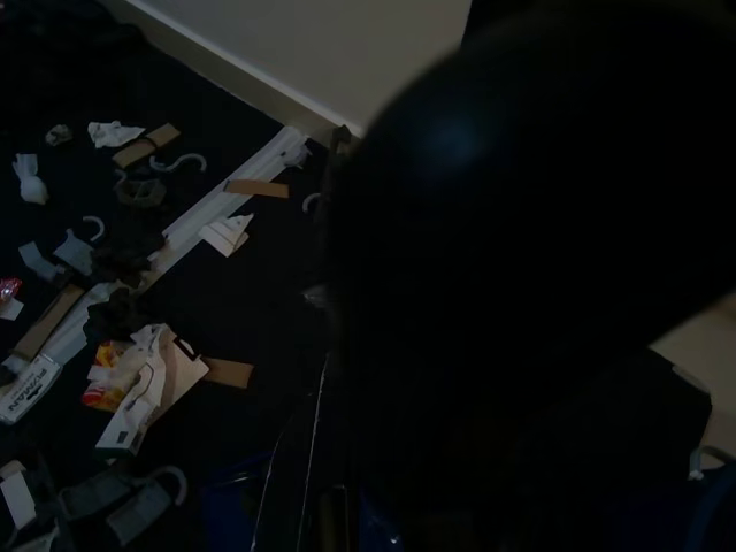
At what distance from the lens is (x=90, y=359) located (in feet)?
2.30

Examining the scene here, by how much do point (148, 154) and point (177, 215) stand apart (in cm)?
15.7

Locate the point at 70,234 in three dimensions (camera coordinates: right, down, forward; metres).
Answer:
(-0.511, -0.069, 0.790)

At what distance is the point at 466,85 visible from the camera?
0.06 meters

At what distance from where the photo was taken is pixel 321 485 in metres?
0.06

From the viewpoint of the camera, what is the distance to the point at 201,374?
689mm

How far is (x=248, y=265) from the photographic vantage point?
78.7 centimetres

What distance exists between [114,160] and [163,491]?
0.60 metres

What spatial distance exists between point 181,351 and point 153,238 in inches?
8.90

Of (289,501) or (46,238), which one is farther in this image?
(46,238)

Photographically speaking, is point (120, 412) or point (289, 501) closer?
point (289, 501)

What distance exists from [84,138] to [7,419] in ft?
1.73

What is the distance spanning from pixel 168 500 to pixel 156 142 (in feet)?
2.11

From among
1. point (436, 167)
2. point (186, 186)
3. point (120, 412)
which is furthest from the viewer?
point (186, 186)

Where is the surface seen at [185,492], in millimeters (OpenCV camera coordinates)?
(-250, 300, 632)

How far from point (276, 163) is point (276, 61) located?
18.1 cm

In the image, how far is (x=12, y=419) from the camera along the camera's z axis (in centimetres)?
65.8

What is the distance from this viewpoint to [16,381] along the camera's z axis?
26.84 inches

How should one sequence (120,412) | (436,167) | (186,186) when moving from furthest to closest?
(186,186) → (120,412) → (436,167)

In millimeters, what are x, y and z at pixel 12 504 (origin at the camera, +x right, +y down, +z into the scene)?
(-465, 300, 605)

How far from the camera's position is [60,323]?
2.378 feet

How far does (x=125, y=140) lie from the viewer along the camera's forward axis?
0.89 meters

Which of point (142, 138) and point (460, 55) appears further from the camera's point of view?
point (142, 138)
